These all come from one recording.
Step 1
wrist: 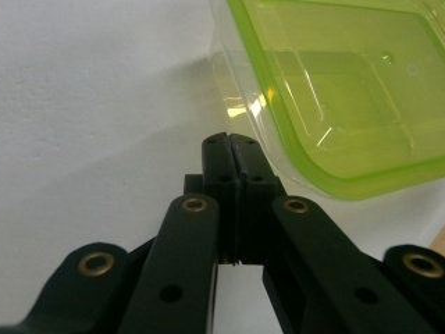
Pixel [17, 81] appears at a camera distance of 113 mm.
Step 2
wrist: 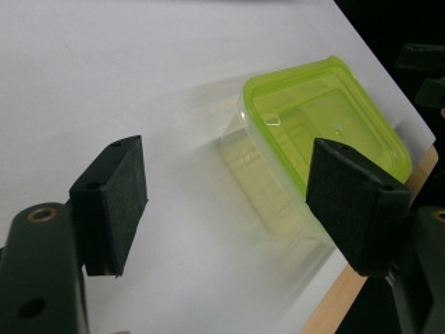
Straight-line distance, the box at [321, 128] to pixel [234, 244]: 98 mm.
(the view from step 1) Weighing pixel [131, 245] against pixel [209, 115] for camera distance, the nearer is pixel [131, 245].
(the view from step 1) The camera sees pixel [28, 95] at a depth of 113 mm.
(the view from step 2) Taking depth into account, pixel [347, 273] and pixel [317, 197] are 174 mm apart.
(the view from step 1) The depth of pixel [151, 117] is 131 mm.
